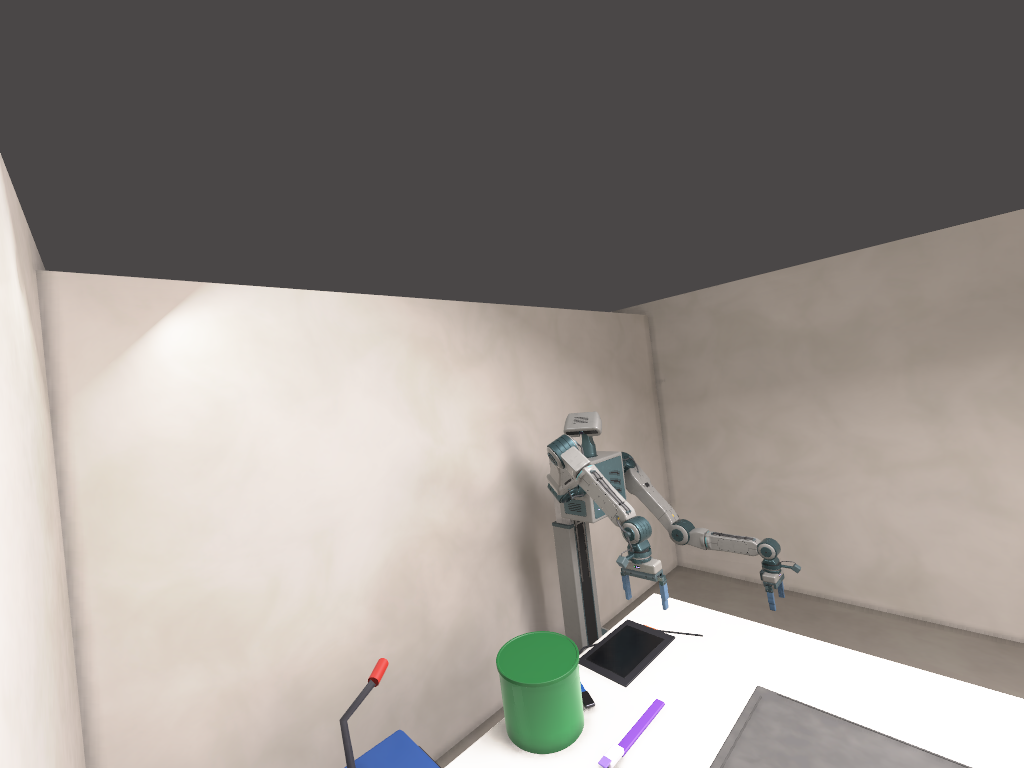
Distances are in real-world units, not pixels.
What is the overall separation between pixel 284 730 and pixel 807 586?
3122mm

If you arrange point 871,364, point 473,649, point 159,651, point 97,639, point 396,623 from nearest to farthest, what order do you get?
1. point 97,639
2. point 159,651
3. point 396,623
4. point 473,649
5. point 871,364

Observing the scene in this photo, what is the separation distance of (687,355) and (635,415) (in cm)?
63.3

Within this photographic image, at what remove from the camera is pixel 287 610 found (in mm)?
1561

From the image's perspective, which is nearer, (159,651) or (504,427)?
(159,651)

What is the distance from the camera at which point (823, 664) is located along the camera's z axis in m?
1.18

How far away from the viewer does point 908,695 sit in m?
1.05

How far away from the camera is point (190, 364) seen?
4.695ft

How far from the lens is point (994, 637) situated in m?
2.27

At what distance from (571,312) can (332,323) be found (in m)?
1.61

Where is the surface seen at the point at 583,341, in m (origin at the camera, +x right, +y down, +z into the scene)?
(0.492, -0.292, 2.937)

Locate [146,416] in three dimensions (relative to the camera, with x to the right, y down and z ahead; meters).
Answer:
(-1.149, 0.102, 1.343)

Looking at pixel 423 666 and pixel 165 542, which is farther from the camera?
pixel 423 666

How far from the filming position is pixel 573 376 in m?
2.83

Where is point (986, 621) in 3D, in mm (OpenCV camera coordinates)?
(2549, 1276, 2294)

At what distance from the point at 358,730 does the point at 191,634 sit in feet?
2.55

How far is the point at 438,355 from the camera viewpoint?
6.931ft

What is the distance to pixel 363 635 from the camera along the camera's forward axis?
1.74 m

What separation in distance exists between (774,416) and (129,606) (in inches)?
134.91

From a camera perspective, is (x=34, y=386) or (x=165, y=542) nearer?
(x=34, y=386)

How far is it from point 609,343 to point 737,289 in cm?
97.7

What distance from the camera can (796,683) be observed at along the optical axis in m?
1.13

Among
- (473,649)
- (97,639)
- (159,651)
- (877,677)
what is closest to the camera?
(877,677)
